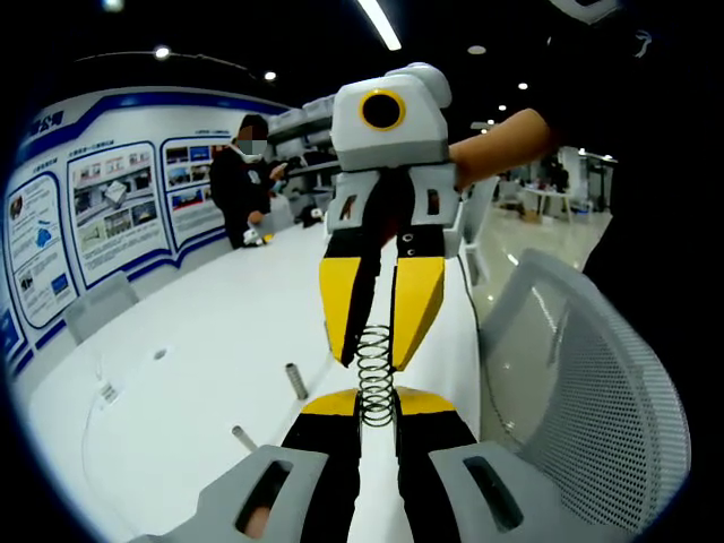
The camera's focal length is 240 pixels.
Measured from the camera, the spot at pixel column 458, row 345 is 34.5cm away.
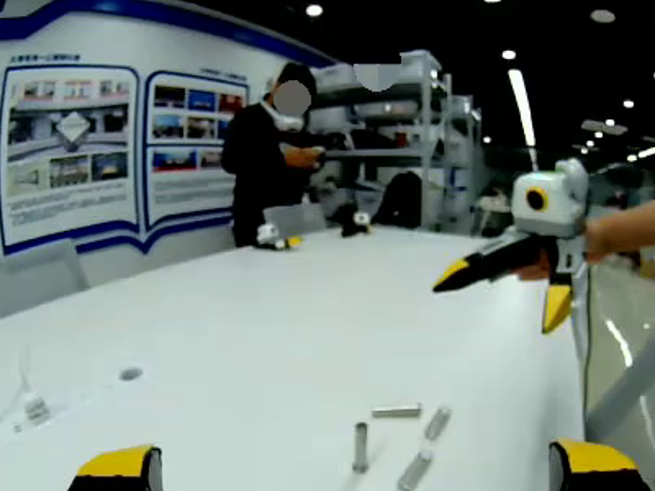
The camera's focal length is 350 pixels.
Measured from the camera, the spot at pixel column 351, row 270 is 103.0cm away.
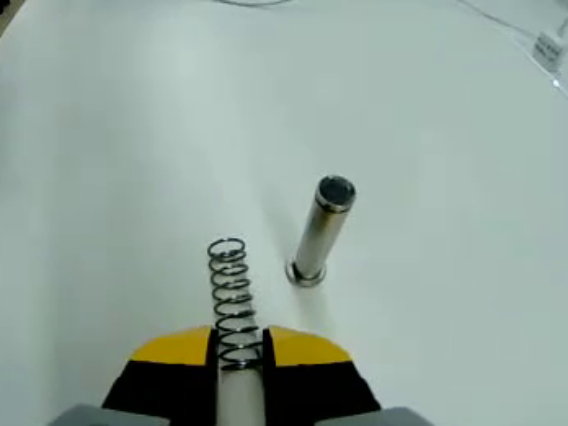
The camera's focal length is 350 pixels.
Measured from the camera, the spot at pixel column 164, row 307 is 13.0cm away.
